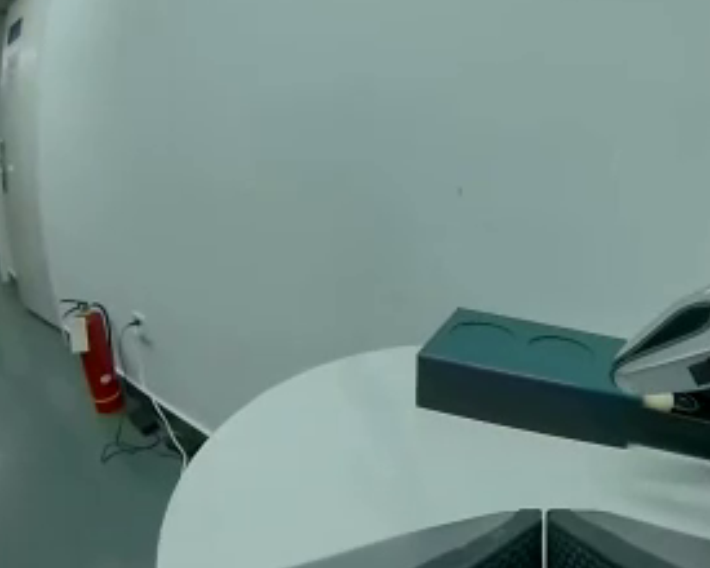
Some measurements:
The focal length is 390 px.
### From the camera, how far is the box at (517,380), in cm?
36.1

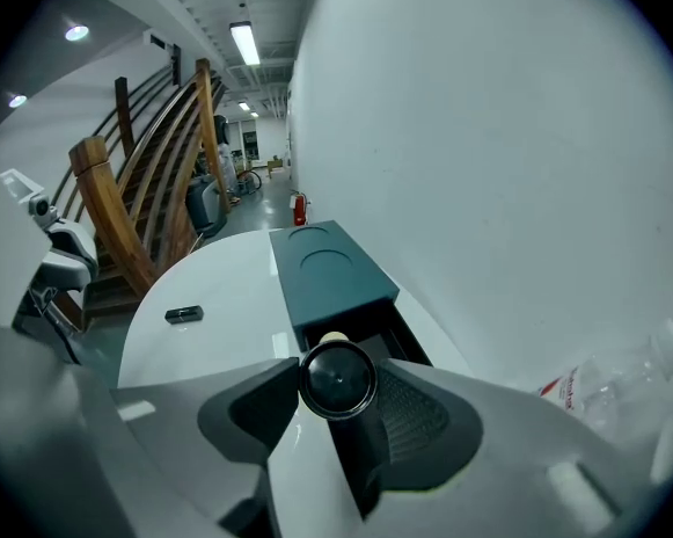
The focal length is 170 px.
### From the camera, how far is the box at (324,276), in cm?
25.3

